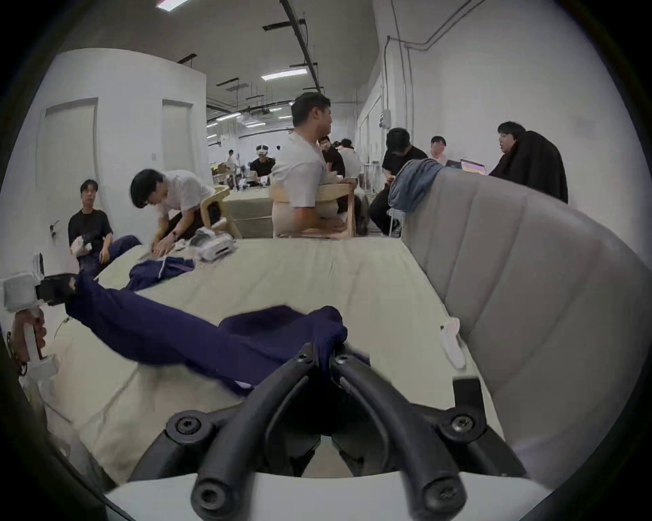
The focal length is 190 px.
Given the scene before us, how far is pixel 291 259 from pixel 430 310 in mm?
548

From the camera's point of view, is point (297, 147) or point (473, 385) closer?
point (473, 385)

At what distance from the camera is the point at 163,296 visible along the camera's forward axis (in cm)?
55.4

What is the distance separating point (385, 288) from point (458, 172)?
1.319 feet

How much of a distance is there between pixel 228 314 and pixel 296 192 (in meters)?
0.65

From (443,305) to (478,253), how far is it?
0.21 metres

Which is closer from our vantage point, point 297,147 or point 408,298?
point 408,298

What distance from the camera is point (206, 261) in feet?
2.57

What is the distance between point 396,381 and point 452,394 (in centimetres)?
12.7

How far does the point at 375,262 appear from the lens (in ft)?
2.43

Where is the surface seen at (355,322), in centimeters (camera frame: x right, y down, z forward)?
(7.6, 15.8, 47.6)

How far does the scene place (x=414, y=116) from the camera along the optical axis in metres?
2.62

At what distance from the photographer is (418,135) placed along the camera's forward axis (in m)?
2.72

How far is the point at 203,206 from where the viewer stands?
46.30 inches

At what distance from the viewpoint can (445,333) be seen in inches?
14.86

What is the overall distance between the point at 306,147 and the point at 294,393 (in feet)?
3.47

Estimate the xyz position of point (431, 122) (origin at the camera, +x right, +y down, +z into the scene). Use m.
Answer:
(1.682, -2.211, 2.245)

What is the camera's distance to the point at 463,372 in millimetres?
309

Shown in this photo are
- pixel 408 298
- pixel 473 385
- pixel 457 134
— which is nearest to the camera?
pixel 473 385

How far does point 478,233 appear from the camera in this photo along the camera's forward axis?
0.32m

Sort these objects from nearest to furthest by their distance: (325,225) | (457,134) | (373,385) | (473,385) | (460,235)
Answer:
1. (373,385)
2. (473,385)
3. (460,235)
4. (325,225)
5. (457,134)

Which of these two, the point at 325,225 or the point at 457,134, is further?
the point at 457,134

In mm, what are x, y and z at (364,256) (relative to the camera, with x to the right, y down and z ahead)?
(161, -20, 791)
